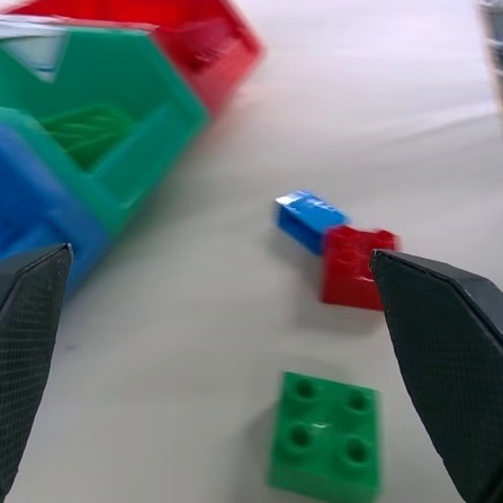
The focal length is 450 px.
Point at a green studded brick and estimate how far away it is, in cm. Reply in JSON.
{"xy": [326, 434], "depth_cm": 13.6}
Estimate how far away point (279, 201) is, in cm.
23.7
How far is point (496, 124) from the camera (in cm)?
31.2
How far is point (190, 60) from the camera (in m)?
0.29
